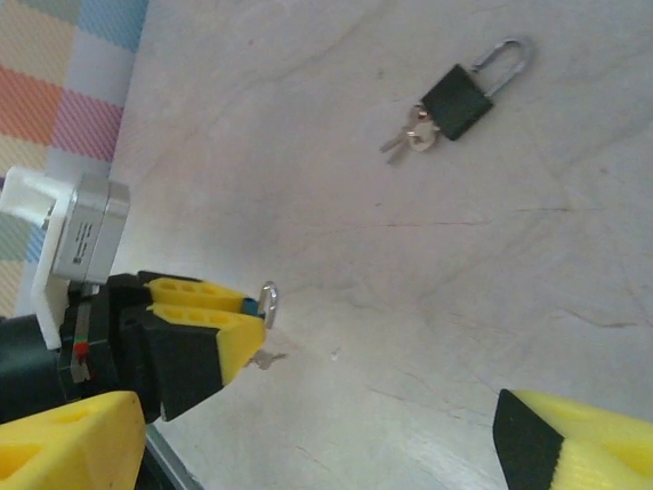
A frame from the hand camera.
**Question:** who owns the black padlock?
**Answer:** i can't tell who owns it from a photo.

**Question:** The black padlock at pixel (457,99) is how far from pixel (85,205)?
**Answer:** 191 mm.

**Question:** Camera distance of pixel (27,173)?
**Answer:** 206 mm.

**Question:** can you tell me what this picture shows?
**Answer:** a robot gripper with yellow and black fingers holds a small blue padlock over a pale marbled surface, while a black padlock with keys in it lies nearby.

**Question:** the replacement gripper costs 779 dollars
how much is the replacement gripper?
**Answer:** 779 dollars

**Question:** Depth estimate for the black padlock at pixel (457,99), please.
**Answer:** 242 mm.

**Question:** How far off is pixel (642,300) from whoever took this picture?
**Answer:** 182 mm.

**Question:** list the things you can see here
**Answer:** two padlocks with keys, a robot gripper, yellow jaw tips at the bottom edge, a pale marbled surface and a colourful checked cloth or mat.

